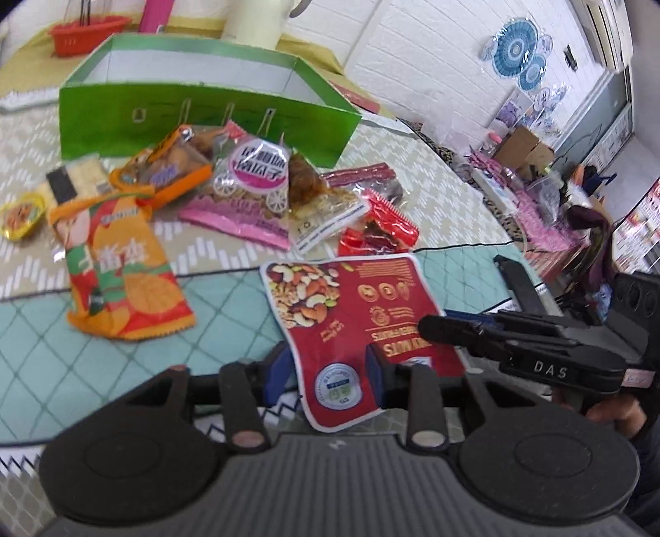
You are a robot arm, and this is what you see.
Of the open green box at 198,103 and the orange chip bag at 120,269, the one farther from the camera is the open green box.
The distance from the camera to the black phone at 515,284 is 341mm.
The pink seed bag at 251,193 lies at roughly 197mm from the camera.
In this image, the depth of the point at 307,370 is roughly 163mm.
